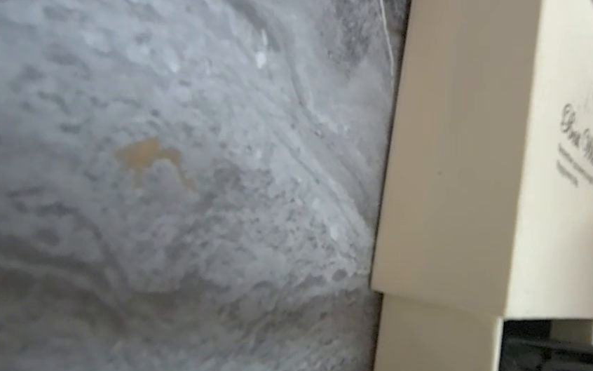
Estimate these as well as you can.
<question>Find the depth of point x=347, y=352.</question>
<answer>Approximately 0.106 m</answer>
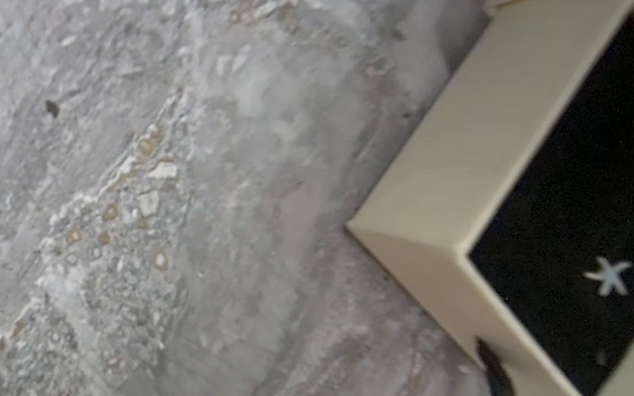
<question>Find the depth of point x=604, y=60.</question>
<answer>Approximately 0.146 m</answer>
